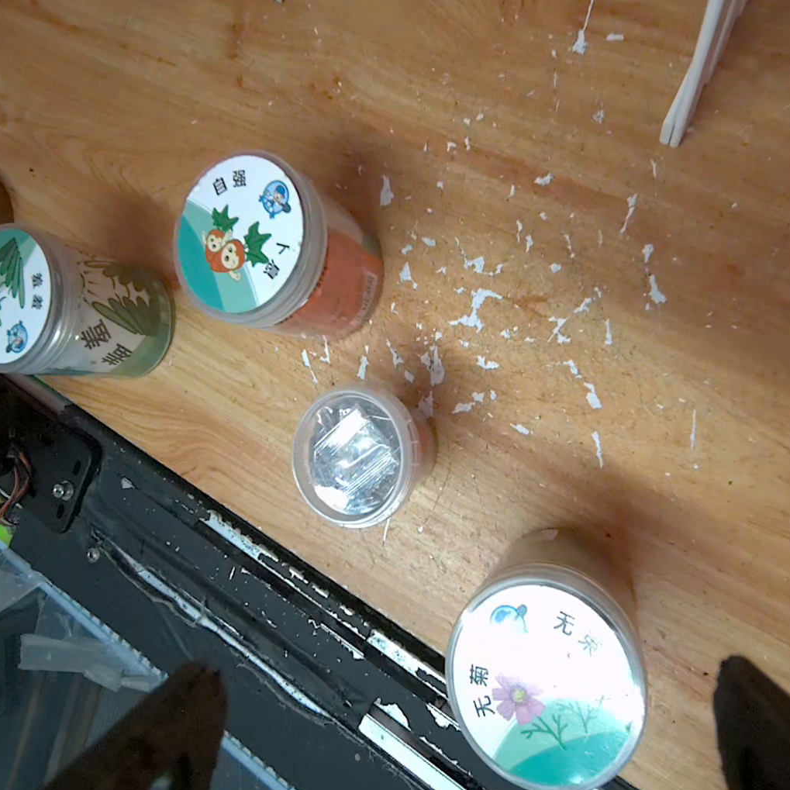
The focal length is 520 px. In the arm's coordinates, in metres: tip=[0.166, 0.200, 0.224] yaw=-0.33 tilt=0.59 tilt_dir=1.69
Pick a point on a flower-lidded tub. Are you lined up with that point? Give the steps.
Flower-lidded tub: at (543, 646)
Spot straight below the gripper: (568, 509)
Gap right in the image ~ -0.002 m
Gap up in the image ~ -0.040 m
Image right, in the arm's axes = (cos(yaw), sin(yaw)) = (cos(-0.33), sin(-0.33)) = (0.946, -0.324)
Image up, in the arm's axes = (-sin(yaw), cos(yaw)) = (0.324, 0.946)
Move = gap right * image right + gap up * image up = -0.002 * (0.946, -0.324) + (-0.040) * (0.324, 0.946) = (-0.015, -0.037) m
New position = tip + move = (0.166, 0.200) + (-0.015, -0.037) = (0.151, 0.163) m
Length of the move = sqrt((-0.015)**2 + (-0.037)**2) = 0.040 m
Lined up (within 0.02 m)? 0.040 >= 0.02, so no
